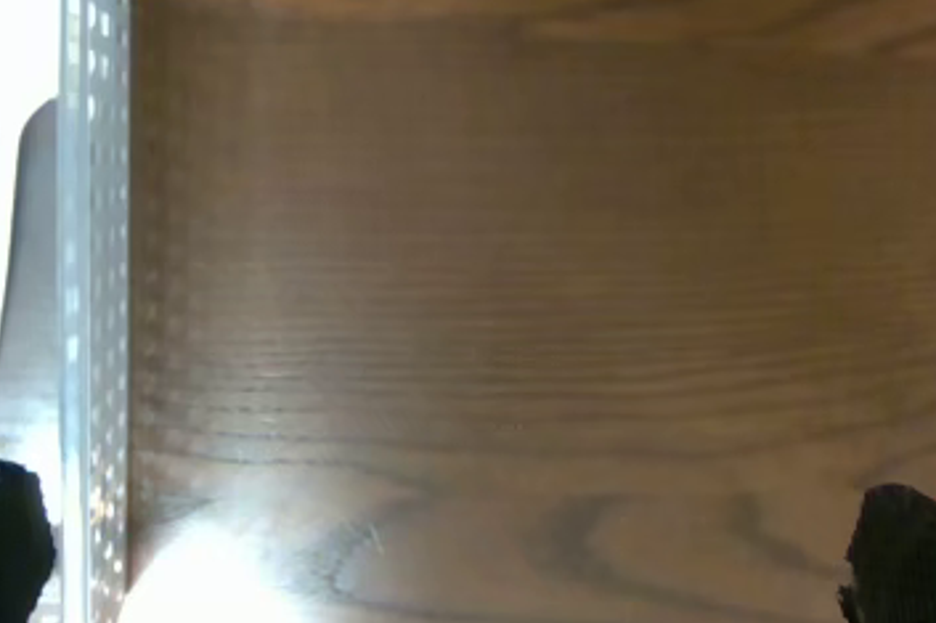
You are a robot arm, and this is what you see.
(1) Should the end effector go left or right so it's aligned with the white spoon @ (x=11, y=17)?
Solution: left
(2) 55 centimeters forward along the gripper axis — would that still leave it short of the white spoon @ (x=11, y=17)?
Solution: Nope.
